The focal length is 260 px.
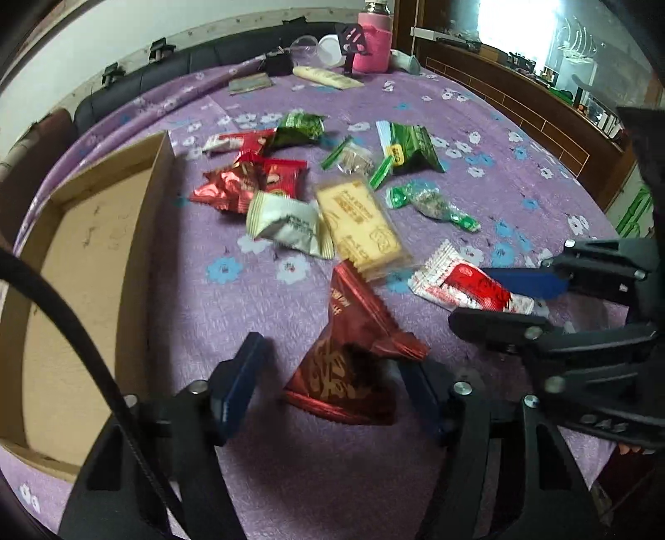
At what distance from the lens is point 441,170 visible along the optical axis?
20.6 centimetres

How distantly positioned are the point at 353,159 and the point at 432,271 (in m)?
0.109

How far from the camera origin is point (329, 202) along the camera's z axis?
16.2 centimetres

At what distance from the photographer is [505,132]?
0.833 ft

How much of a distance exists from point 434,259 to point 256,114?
287mm

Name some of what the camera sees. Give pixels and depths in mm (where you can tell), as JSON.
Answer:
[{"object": "window", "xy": [515, 25]}, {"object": "snack packets", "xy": [357, 224], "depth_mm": 151}]

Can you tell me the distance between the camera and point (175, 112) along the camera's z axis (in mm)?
327

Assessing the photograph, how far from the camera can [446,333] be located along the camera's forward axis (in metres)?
0.124

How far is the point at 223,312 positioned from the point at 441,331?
0.119 meters

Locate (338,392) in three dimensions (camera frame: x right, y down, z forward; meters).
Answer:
(0.004, 0.048, 0.096)

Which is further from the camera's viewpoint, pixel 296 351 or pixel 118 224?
pixel 118 224

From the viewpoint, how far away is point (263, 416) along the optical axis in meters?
0.101

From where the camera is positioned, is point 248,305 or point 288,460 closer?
point 288,460

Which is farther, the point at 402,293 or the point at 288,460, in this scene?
the point at 402,293

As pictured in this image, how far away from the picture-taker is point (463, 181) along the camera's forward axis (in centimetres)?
20.1

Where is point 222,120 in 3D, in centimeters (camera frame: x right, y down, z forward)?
(-13.9, -20.0, 26.8)

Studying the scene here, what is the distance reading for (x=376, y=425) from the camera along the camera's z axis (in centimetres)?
9.9
